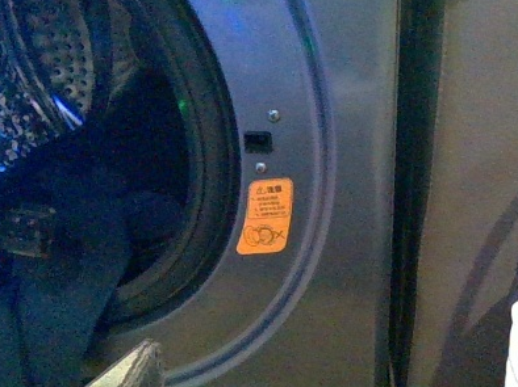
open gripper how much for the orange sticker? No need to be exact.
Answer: 0.03 m
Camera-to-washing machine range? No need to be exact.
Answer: 0.35 m
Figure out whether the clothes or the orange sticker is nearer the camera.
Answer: the orange sticker
